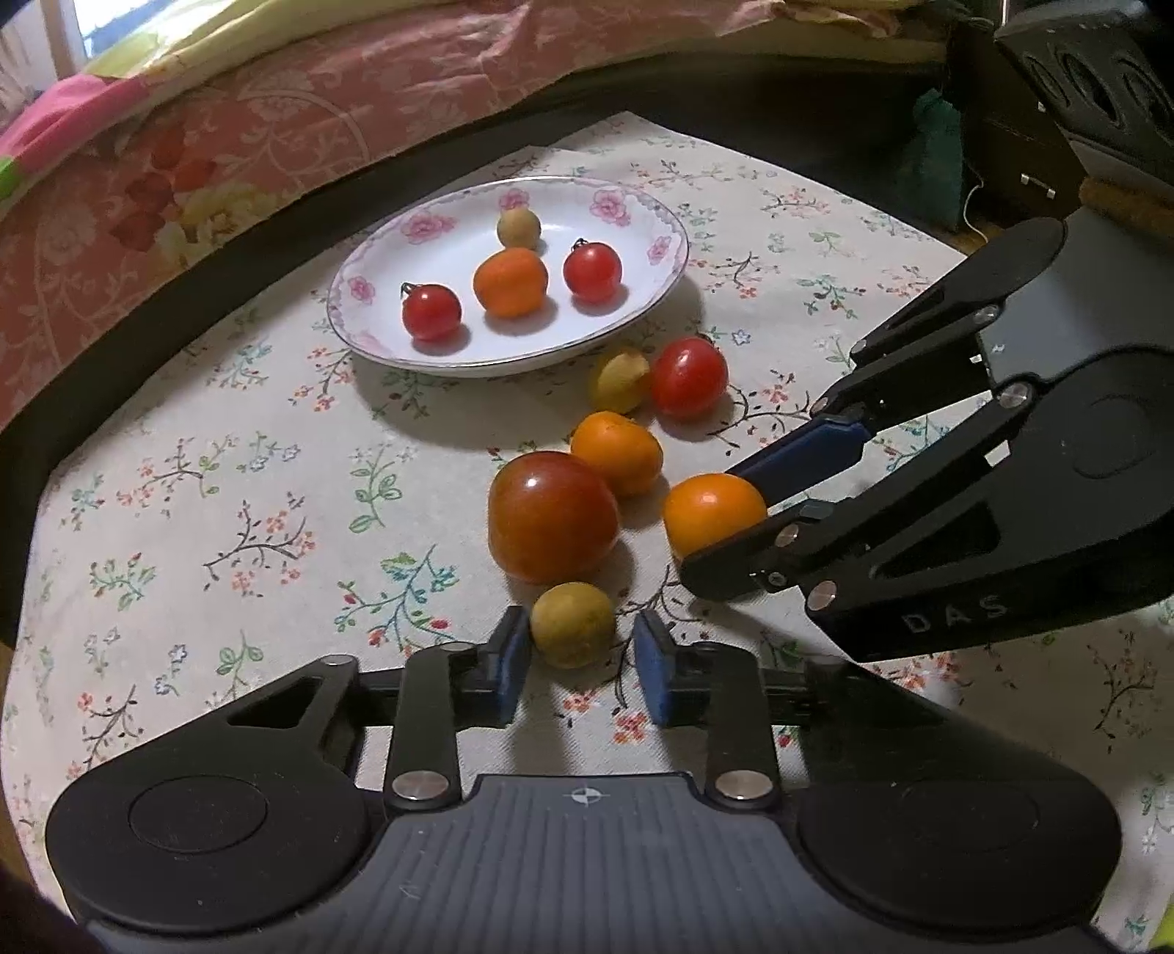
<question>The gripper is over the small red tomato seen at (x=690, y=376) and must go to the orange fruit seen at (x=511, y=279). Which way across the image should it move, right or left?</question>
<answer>left</answer>
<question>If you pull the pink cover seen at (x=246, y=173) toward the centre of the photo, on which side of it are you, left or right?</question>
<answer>right</answer>
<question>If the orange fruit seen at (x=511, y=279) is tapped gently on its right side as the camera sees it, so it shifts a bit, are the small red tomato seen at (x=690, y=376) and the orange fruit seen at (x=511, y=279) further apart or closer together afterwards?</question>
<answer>further apart</answer>
